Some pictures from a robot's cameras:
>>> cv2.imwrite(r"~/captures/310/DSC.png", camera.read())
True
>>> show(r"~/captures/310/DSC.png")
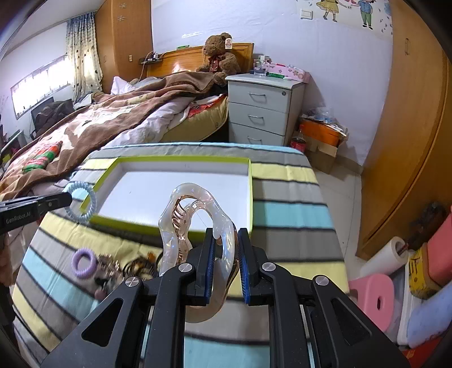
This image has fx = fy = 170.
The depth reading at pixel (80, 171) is 34.8cm.
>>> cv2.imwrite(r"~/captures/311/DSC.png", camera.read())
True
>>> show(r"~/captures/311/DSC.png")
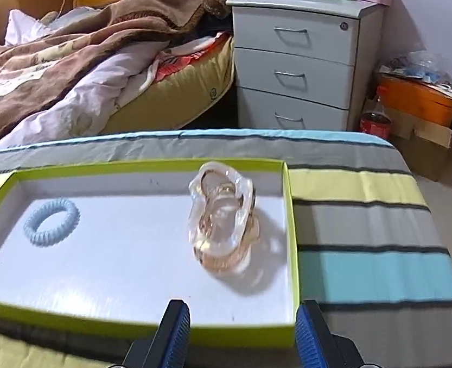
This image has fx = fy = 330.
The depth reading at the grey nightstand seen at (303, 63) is 91.6cm.
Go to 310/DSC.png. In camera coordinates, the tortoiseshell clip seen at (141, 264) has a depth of 18.8cm.
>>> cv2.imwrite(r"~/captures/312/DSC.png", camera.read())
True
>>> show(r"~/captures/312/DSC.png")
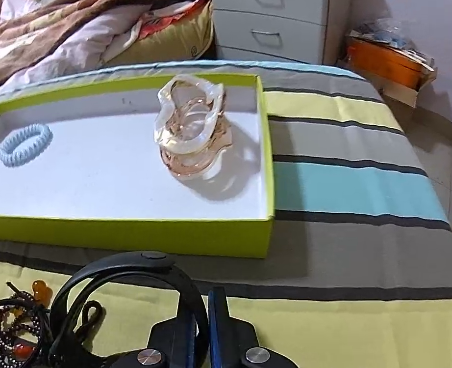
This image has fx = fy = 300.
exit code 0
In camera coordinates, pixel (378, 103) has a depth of 27.5cm.
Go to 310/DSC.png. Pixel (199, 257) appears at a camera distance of 8.5cm.
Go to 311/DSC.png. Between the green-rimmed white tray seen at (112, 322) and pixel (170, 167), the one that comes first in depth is the green-rimmed white tray seen at (112, 322).
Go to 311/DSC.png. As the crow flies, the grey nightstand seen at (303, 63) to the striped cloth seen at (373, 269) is 81.8cm.
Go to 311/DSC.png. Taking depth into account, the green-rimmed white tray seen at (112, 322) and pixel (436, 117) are 114.2cm apart.
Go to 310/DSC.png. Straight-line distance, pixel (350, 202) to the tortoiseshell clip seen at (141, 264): 117.4cm.
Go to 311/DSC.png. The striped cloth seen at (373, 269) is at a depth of 22.1cm.
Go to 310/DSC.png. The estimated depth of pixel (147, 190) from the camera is 28.7cm.
